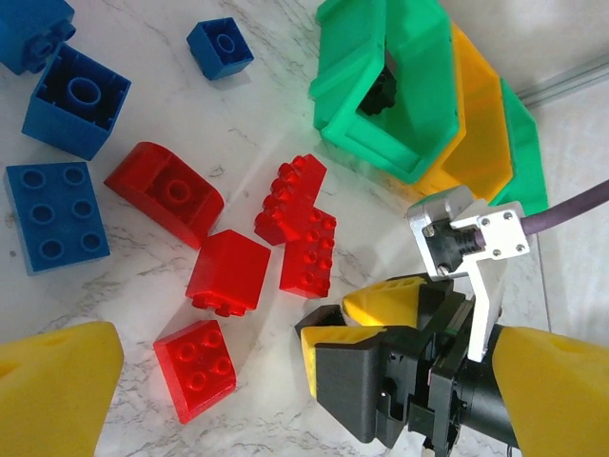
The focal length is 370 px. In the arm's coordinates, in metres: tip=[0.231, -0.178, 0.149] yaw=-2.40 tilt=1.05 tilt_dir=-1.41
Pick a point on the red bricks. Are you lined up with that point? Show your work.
Red bricks: pixel (228, 271)
Where the gripper would land if lowered straight down: (124, 338)
Error right in the image: about 0.039 m
Error up in the image: about 0.037 m
Image right, in the arm's axes = (cos(yaw), sin(yaw)) = (cos(-2.40), sin(-2.40)) = (-0.737, -0.675)
Image up, in the arm's axes = (-sin(yaw), cos(yaw)) = (0.675, -0.737)
Move = error right * image right + error up * image up = 0.039 * (-0.737, -0.675) + 0.037 * (0.675, -0.737) = (-0.004, -0.054) m
Target = tip + move = (0.231, -0.178) + (-0.004, -0.054) = (0.227, -0.232) m
Distance to move = sqrt((-0.004)^2 + (-0.054)^2) = 0.054 m
Lined up (within 0.02 m)? 0.054 >= 0.02, so no
